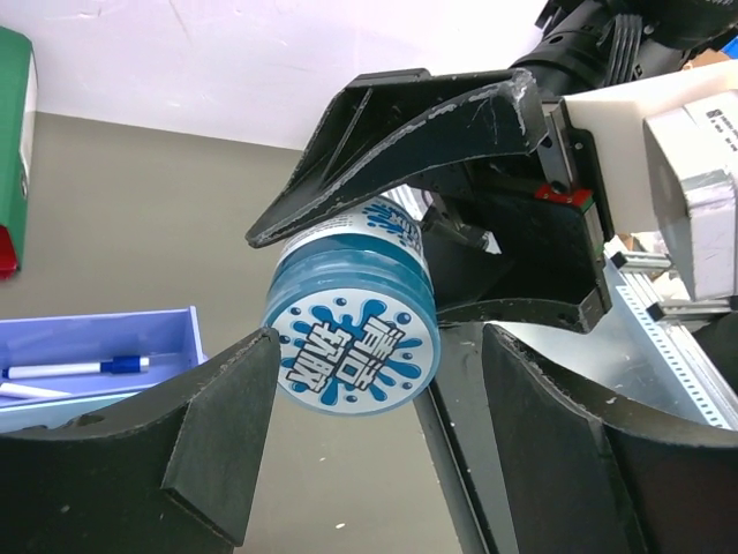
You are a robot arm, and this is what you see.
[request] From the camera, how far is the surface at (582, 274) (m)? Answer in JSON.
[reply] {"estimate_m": 0.179}
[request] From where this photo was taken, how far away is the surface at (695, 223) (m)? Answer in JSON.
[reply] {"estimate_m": 0.104}
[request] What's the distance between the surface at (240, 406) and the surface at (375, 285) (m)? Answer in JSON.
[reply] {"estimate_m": 0.056}
